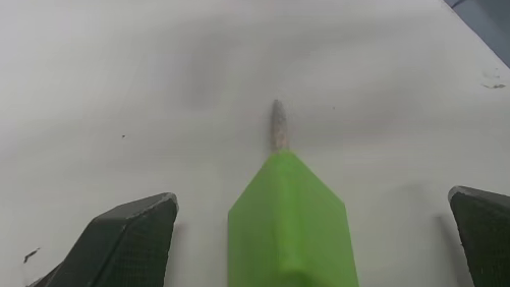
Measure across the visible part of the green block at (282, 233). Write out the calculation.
Real span ≈ 3.1 cm
Endpoints: (228, 238), (348, 228)
Apparent span = √((348 - 228)² + (238 - 228)²) = 120 px
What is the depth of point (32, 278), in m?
0.10
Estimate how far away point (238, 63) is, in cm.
15.4
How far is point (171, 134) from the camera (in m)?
0.13
